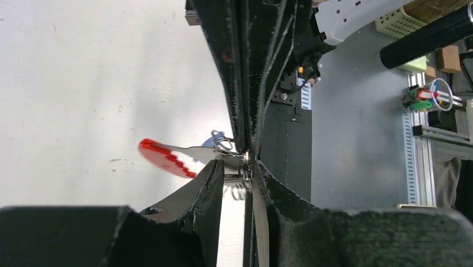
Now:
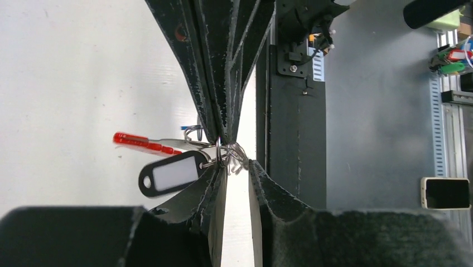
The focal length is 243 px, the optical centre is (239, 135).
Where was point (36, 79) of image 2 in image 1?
[37, 89]
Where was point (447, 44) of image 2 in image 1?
[417, 84]
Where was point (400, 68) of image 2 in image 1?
[378, 102]
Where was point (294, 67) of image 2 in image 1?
[285, 95]
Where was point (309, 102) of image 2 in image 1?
[297, 128]
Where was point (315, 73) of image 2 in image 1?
[303, 101]
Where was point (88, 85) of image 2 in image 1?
[88, 99]
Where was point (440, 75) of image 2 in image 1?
[412, 111]
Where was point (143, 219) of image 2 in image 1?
on the gripper
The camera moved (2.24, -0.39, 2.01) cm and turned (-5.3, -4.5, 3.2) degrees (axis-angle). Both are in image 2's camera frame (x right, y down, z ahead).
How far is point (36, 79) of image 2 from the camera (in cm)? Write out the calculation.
Match in image 1: (37, 89)
Lens distortion: small
With the camera's turn undone = (37, 89) rotated by (5.3, 4.5, -3.2) degrees = (61, 79)
Parallax in x = 61 − 36 = 25 px
Pixels from centre = 61 − 239 = -178 px
Depth = (focal length × move right − pixels from centre × move ahead) / parallax = (243 × 2.24 − (-178) × 2.01) / 25 = (544.32 − (-357.78)) / 25 = 902.1 / 25 = 36.1 cm
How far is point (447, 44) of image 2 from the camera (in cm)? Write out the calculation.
Match in image 1: (417, 84)
Lens distortion: small
With the camera's turn undone = (417, 84) rotated by (5.3, 4.5, -3.2) degrees = (450, 44)
Parallax in x = 450 − 447 = 3 px, too small to triangulate
Depth ≈ 65.3 cm
